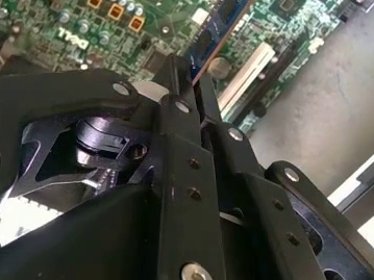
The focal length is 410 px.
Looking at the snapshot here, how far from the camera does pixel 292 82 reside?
0.37 meters

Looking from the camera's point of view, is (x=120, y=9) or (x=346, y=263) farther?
(x=120, y=9)

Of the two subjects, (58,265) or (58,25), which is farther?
(58,25)

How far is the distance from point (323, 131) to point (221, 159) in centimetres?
21.6

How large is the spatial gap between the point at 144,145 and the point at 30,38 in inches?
10.02

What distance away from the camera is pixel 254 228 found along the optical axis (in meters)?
0.09

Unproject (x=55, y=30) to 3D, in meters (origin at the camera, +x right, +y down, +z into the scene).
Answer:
(-0.107, -0.089, 0.323)

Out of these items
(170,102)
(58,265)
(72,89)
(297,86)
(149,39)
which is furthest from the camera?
(297,86)

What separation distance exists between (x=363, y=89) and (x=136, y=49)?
0.18 meters

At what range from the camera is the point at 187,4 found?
31.9 cm

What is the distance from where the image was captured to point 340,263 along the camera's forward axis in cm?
10.2

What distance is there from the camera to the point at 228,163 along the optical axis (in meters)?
0.11

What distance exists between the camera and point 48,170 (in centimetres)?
10.0

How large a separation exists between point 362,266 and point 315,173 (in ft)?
0.68

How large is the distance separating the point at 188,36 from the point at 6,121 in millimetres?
272

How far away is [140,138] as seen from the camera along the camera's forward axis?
114 millimetres

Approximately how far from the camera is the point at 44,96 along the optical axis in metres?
0.09

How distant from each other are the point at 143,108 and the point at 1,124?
0.153 feet

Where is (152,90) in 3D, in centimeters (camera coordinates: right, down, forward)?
(-1.1, -1.6, 12.9)

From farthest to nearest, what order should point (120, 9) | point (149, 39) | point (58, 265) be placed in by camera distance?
1. point (149, 39)
2. point (120, 9)
3. point (58, 265)

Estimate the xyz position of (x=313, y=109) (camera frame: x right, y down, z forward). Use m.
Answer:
(0.099, -0.024, 0.330)

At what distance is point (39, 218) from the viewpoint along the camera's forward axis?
0.744 ft

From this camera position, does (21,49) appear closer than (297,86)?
Yes
